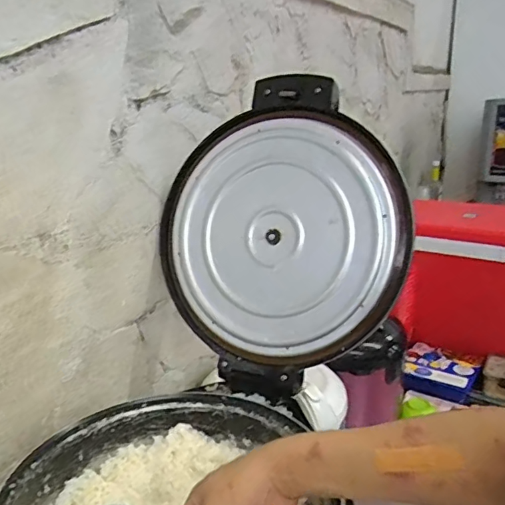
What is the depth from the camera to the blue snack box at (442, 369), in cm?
120.6
